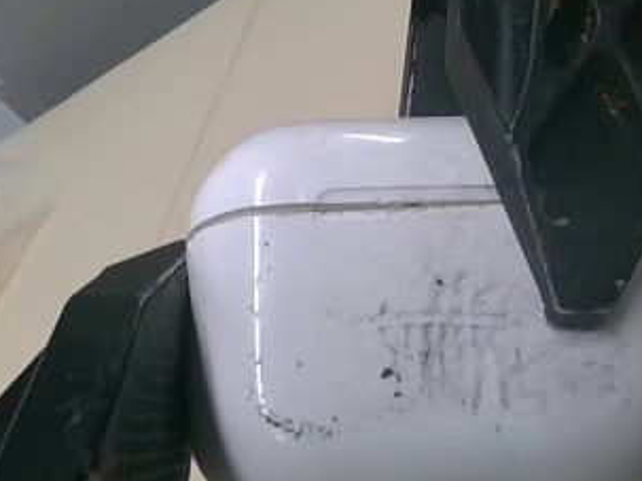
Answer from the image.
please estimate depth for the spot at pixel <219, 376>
82 millimeters.
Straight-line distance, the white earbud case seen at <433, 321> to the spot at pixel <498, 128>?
20 millimeters.
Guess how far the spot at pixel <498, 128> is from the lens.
79 millimeters.
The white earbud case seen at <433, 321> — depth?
80 millimeters.
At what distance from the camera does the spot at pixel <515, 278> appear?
81 millimeters.
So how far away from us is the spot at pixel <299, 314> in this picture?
81 millimeters.
